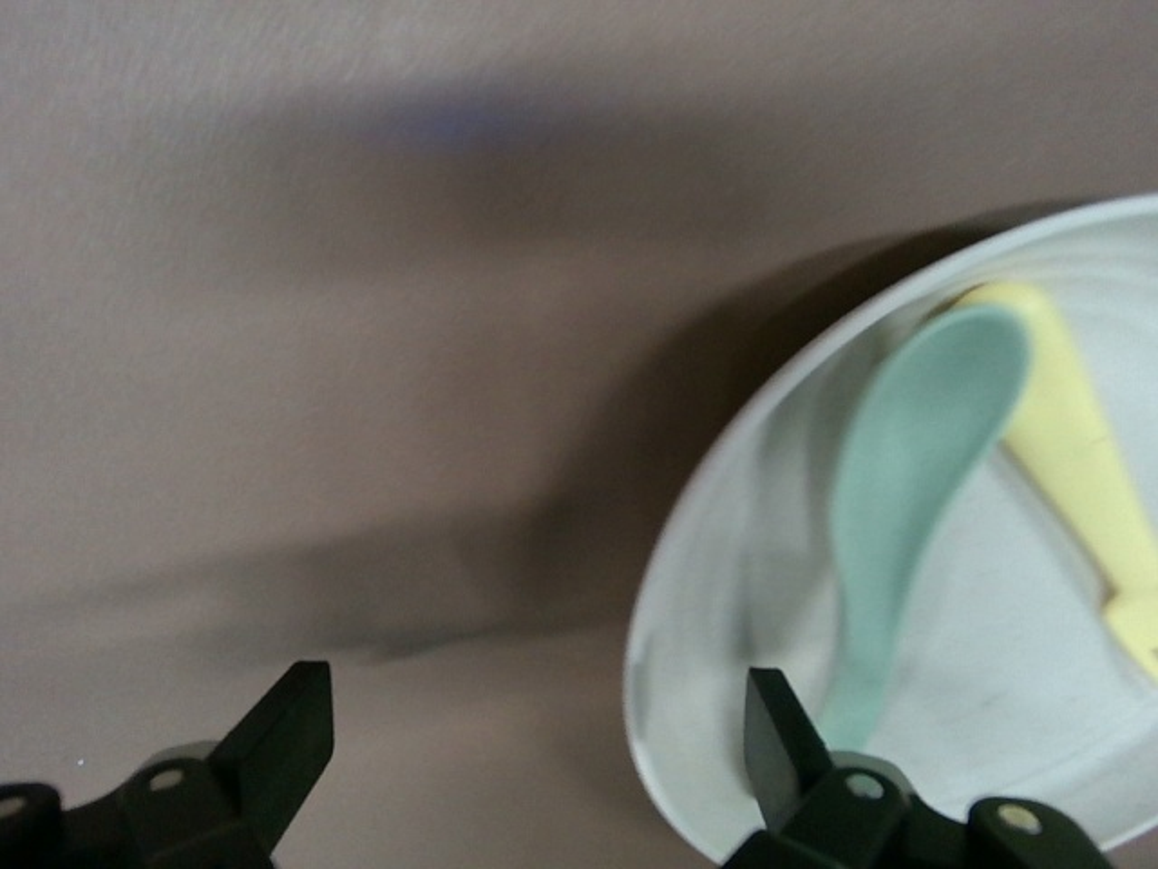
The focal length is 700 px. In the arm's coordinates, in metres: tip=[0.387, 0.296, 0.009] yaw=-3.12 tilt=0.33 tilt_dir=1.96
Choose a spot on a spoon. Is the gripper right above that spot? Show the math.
Spoon: at (938, 402)
Spot straight below the gripper: (535, 657)
Gap right in the picture: about 0.089 m
Gap up in the picture: about 0.069 m
Picture right, in the arm's axes = (cos(yaw), sin(yaw)) = (cos(-3.12), sin(-3.12)) = (-1.000, -0.022)
Picture up, in the arm's axes = (-sin(yaw), cos(yaw)) = (0.022, -1.000)
Move = gap right * picture right + gap up * picture up = 0.089 * (-1.000, -0.022) + 0.069 * (0.022, -1.000) = (-0.087, -0.071) m
New position = tip + move = (0.387, 0.296) + (-0.087, -0.071) = (0.300, 0.225) m
Length of the move = sqrt((-0.087)^2 + (-0.071)^2) = 0.112 m
Lined up (within 0.02 m)? 0.112 >= 0.02, so no
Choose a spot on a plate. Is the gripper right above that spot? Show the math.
Plate: at (1015, 696)
Spot straight below the gripper: (535, 657)
Gap right in the picture: about 0.141 m
Gap up in the picture: about -0.032 m
Picture right, in the arm's axes = (cos(yaw), sin(yaw)) = (cos(-3.12), sin(-3.12)) = (-1.000, -0.022)
Picture up, in the arm's axes = (-sin(yaw), cos(yaw)) = (0.022, -1.000)
Move = gap right * picture right + gap up * picture up = 0.141 * (-1.000, -0.022) + (-0.032) * (0.022, -1.000) = (-0.142, 0.029) m
New position = tip + move = (0.387, 0.296) + (-0.142, 0.029) = (0.245, 0.325) m
Length of the move = sqrt((-0.142)^2 + 0.029^2) = 0.145 m
Lined up (within 0.02 m)? 0.145 >= 0.02, so no
